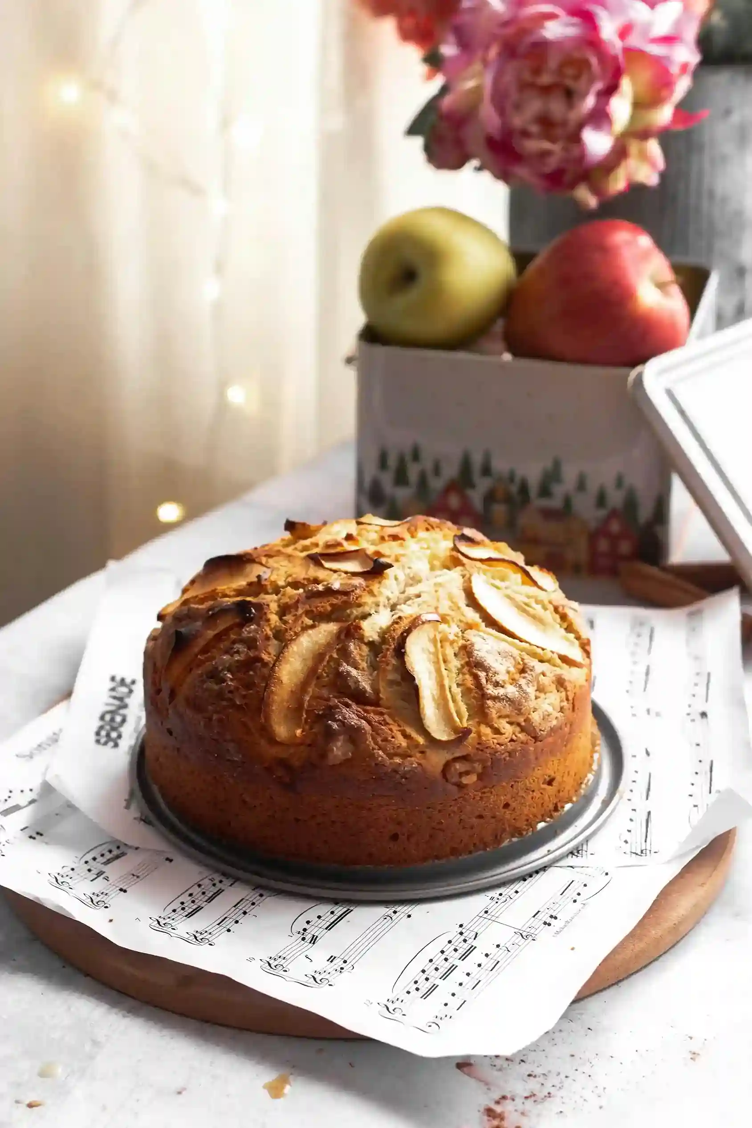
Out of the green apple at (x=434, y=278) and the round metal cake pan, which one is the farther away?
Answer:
green apple
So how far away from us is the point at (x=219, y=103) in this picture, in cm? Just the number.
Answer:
105.9
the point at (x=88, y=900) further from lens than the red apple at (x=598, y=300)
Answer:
Nope
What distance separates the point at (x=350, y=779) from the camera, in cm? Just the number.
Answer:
67.4
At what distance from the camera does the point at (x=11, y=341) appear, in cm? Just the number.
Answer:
100.8
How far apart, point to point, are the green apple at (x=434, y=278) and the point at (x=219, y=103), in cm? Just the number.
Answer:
21.7
